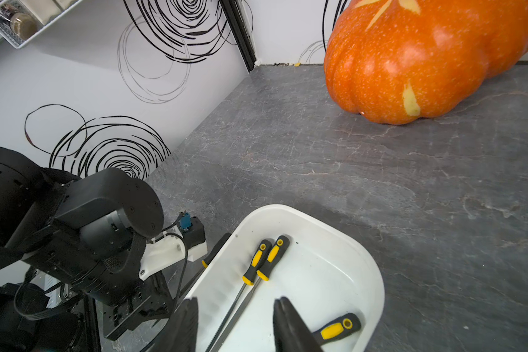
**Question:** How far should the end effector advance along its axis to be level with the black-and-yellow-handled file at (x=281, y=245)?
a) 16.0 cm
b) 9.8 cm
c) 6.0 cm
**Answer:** a) 16.0 cm

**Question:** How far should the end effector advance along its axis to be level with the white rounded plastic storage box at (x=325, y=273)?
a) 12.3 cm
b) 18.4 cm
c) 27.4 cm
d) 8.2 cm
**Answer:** a) 12.3 cm

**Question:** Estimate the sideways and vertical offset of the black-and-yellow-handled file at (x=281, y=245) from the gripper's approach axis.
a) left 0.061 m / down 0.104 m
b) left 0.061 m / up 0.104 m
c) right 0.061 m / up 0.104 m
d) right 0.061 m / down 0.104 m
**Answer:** d) right 0.061 m / down 0.104 m

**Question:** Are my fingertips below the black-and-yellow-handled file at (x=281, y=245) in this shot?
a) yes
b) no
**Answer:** a) yes

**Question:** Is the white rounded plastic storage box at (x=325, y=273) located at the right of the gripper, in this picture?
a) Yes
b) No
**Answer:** a) Yes

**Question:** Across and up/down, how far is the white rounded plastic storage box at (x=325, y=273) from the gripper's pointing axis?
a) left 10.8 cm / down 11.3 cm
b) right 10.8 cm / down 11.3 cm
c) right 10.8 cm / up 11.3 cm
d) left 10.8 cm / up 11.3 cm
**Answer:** b) right 10.8 cm / down 11.3 cm

